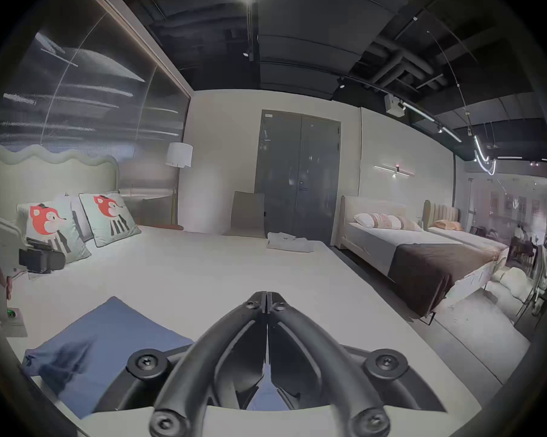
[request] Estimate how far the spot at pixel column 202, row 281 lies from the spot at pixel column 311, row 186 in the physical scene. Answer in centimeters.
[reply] Roughly 257.4 centimeters.
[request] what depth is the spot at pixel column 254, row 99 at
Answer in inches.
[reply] Close to 100.5 inches.
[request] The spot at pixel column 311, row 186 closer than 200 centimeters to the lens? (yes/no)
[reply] No.
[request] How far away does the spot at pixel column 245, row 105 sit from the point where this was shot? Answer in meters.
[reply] Approximately 2.564 meters.
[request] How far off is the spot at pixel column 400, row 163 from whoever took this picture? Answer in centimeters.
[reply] Its depth is about 286.1 centimeters.
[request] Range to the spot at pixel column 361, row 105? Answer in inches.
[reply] It's 105.4 inches away.
